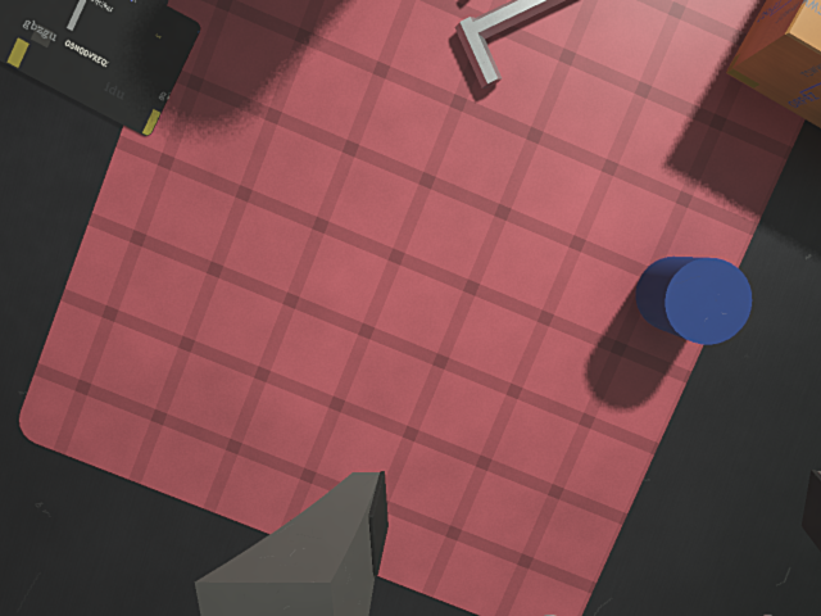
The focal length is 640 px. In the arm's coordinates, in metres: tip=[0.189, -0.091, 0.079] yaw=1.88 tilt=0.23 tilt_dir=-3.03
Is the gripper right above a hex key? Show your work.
Hex key: pixel (490, 26)
Where the gripper would land: (530, 385)
Gap right in the image ≈ -0.016 m
Gap up in the image ≈ 0.155 m
Image right, in the arm's axes = (cos(yaw), sin(yaw)) = (cos(1.88), sin(1.88)) = (-0.304, 0.953)
Image up, in the arm's axes = (-sin(yaw), cos(yaw)) = (-0.953, -0.304)
Move = gap right · image right + gap up · image up = -0.016 · (-0.304, 0.953) + 0.155 · (-0.953, -0.304) = (-0.143, -0.062) m
Goal = tip + move = (0.189, -0.091) + (-0.143, -0.062) = (0.046, -0.153) m
Length of the move = √((-0.143)² + (-0.062)²) = 0.156 m
Lined up (within 0.02 m)? 0.156 ≥ 0.02, so no
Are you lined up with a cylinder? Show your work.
Cylinder: pixel (694, 298)
Where the gripper would land: (530, 385)
Gap right in the image ≈ 0.060 m
Gap up in the image ≈ 0.042 m
Image right, in the arm's axes = (cos(yaw), sin(yaw)) = (cos(1.88), sin(1.88)) = (-0.304, 0.953)
Image up, in the arm's axes = (-sin(yaw), cos(yaw)) = (-0.953, -0.304)
Move = gap right · image right + gap up · image up = 0.060 · (-0.304, 0.953) + 0.042 · (-0.953, -0.304) = (-0.058, 0.044) m
Goal = tip + move = (0.189, -0.091) + (-0.058, 0.044) = (0.131, -0.047) m
Length of the move = √((-0.058)² + 0.044²) = 0.073 m
Lined up (within 0.02 m)? 0.073 ≥ 0.02, so no
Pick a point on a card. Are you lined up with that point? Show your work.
Card: pixel (93, 50)
Where the gripper would land: (530, 385)
Gap right in the image ≈ -0.186 m
Gap up in the image ≈ 0.150 m
Image right, in the arm's axes = (cos(yaw), sin(yaw)) = (cos(1.88), sin(1.88)) = (-0.304, 0.953)
Image up, in the arm's axes = (-sin(yaw), cos(yaw)) = (-0.953, -0.304)
Move = gap right · image right + gap up · image up = -0.186 · (-0.304, 0.953) + 0.150 · (-0.953, -0.304) = (-0.086, -0.223) m
Goal = tip + move = (0.189, -0.091) + (-0.086, -0.223) = (0.103, -0.314) m
Length of the move = √((-0.086)² + (-0.223)²) = 0.239 m
Lined up (within 0.02 m)? 0.239 ≥ 0.02, so no
